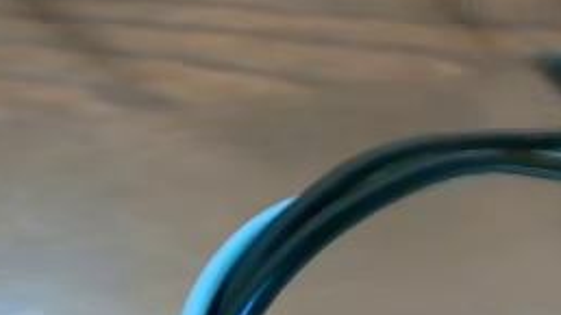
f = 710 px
- Please tell me whether point (x=144, y=140) or point (x=399, y=313) is farther from the camera.
- point (x=399, y=313)
- Please tell me whether point (x=227, y=124) or point (x=457, y=7) is farther from the camera.
- point (x=457, y=7)
- Tell me the distance from the viewpoint to point (x=9, y=237). Report lengths in centimetres.
- 27.5 centimeters
- Where along the depth axis is point (x=101, y=181), counting from the camera? Report lengths in centimetres.
- 29.3 centimeters
- Is point (x=11, y=133) in excess of 60 centimeters from the lens?
- no
- How far does point (x=399, y=313) sit from point (x=9, y=237)? Report lengths in centimetres.
- 19.1 centimeters
